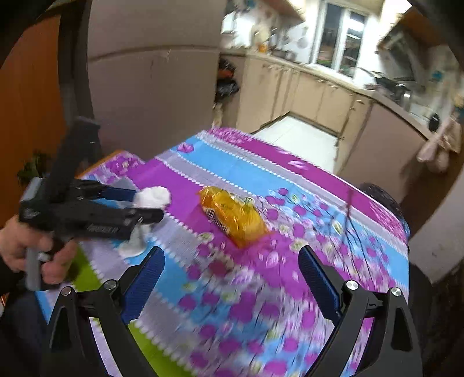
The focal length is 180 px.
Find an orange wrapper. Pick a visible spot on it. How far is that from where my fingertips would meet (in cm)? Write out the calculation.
Where the fingertips would meet: pixel (232, 247), depth ≈ 12.9 cm
Orange wrapper: pixel (233, 220), depth ≈ 22.6 cm
Forward = object depth - fingertip depth = 22.6 - 12.9 = 9.7 cm
Right of the fingertips ≈ 0.3 cm
Down from the fingertips ≈ -0.8 cm
Distance = √(forward² + right² + down²) = √(9.7² + 0.3² + (-0.8)²) = 9.7 cm
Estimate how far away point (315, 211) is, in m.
0.292
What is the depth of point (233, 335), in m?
0.150
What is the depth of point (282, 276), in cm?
20.5
